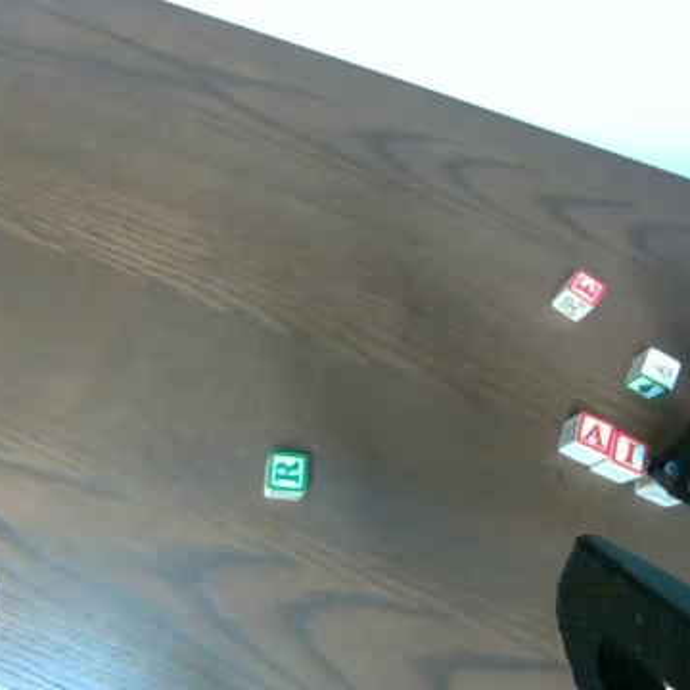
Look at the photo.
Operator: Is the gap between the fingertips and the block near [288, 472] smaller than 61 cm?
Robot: yep
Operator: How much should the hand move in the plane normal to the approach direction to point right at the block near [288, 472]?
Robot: right 1.5 cm, down 22.3 cm
